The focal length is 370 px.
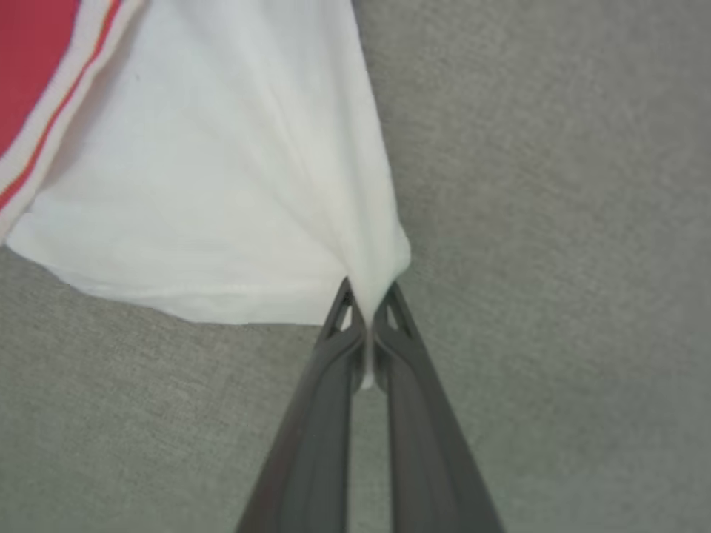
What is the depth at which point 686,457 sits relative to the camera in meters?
0.146

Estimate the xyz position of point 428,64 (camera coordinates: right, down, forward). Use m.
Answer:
(0.027, -0.075, 0.132)

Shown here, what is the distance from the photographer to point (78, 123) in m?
0.119

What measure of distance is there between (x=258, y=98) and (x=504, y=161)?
9.1 centimetres

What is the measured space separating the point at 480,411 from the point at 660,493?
0.092 m

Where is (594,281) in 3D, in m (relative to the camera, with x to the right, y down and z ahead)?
(0.094, 0.006, 0.139)

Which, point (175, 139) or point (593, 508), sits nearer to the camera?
point (175, 139)

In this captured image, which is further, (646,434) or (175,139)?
(646,434)

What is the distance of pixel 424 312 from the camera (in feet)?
0.446

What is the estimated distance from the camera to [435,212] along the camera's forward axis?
5.28 inches

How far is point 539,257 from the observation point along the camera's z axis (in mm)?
138

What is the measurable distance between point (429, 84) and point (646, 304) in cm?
12.3

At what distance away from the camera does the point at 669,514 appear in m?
0.147

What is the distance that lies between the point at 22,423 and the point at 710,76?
313mm

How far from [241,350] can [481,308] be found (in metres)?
0.091

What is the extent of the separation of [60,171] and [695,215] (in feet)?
0.789

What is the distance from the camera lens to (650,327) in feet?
0.465

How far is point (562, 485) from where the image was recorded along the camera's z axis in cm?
14.4

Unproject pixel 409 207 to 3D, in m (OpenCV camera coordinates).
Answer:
(0.020, -0.022, 0.133)

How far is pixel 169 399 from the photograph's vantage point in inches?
5.32
